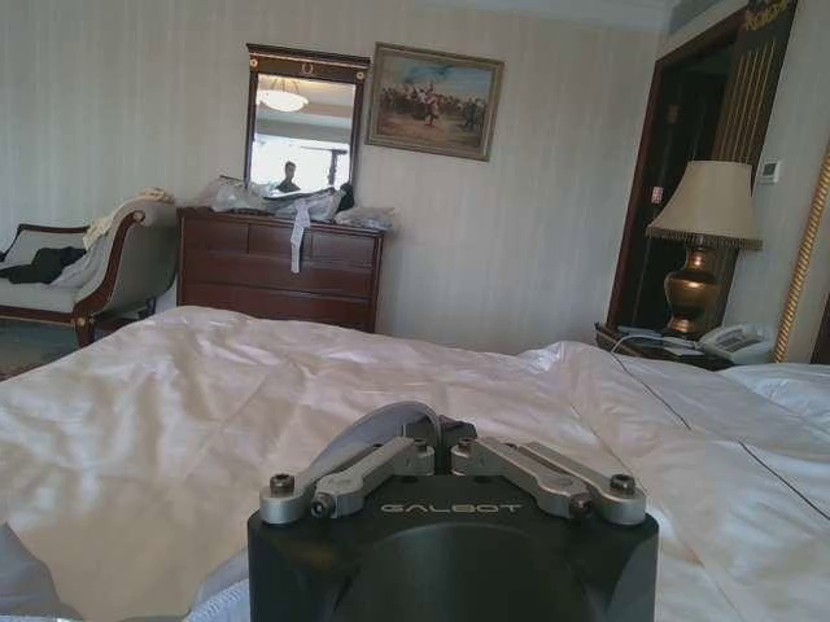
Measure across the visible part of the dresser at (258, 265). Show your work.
Physical span ≈ 113.7 cm
Edge pixels: (181, 256), (378, 281)
Span in the image = √((378 - 181)² + (281 - 256)²) = 199 px
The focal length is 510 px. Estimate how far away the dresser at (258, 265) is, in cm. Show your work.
Depth = focal length × physical span / span in the image = 510 × 113.7 / 199 = 291.4 cm
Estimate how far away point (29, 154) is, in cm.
324.3
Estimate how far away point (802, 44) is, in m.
2.005
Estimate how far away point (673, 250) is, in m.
3.201
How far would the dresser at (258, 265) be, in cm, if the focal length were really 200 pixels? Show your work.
Depth = focal length × physical span / span in the image = 200 × 113.7 / 199 = 114.3 cm
